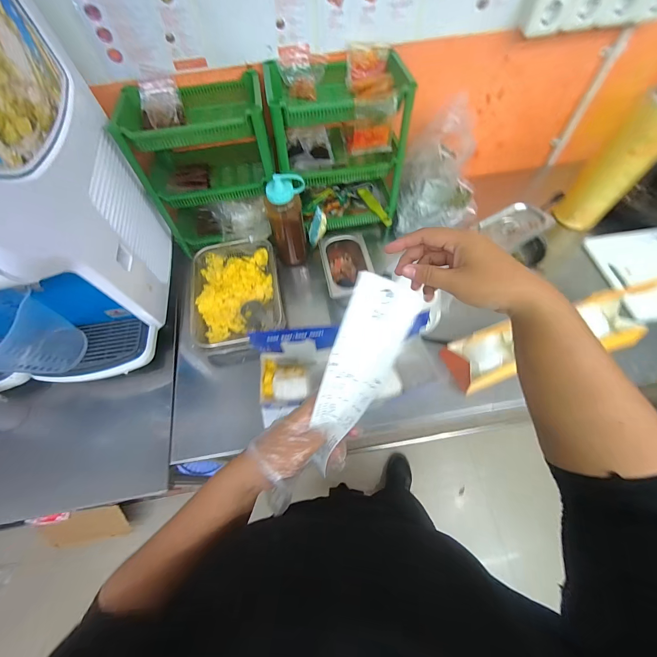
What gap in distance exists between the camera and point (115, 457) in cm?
100.5

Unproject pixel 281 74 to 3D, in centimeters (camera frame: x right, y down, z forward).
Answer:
(-10.4, -56.2, 68.5)

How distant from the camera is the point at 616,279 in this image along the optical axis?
742 mm

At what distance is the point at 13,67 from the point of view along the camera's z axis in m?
0.41

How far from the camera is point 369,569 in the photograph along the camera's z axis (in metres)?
0.47

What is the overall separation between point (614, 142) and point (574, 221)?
0.20 m

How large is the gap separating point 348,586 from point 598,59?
4.142ft

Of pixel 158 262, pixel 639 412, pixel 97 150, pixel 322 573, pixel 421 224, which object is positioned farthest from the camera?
pixel 421 224

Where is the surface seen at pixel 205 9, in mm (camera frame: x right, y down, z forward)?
(-233, -603, 586)

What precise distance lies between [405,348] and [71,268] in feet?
2.02

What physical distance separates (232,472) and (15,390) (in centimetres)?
65.9

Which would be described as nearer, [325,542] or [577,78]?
[325,542]

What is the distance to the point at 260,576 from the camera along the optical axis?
431 millimetres

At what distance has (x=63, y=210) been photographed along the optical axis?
46.1 centimetres

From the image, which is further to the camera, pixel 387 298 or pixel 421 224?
pixel 421 224

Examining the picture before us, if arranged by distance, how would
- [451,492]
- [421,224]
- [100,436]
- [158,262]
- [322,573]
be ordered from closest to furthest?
[322,573]
[158,262]
[421,224]
[100,436]
[451,492]

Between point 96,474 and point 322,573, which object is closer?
point 322,573

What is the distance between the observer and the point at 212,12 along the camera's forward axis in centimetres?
59.1

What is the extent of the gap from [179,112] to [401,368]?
0.74m

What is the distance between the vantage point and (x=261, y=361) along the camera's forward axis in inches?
27.10

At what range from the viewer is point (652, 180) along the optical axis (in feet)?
2.78

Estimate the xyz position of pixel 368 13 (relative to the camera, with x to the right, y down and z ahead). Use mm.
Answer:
(80, -641, 630)

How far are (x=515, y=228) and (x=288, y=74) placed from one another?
2.053 ft
